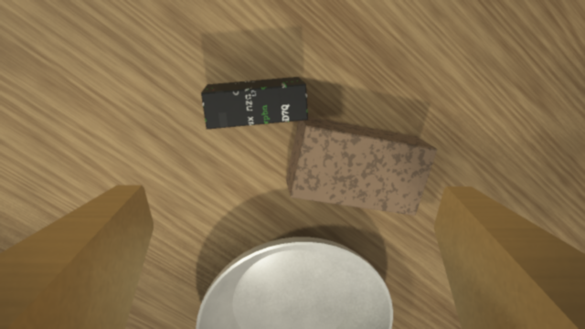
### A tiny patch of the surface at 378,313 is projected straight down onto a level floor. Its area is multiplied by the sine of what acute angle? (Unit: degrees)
31

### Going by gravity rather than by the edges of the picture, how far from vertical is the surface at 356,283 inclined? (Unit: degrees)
55

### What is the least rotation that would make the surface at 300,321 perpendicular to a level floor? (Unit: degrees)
90

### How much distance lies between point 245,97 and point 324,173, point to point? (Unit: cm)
7

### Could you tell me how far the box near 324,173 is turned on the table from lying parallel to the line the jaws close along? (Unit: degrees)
12

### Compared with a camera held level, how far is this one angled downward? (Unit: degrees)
70

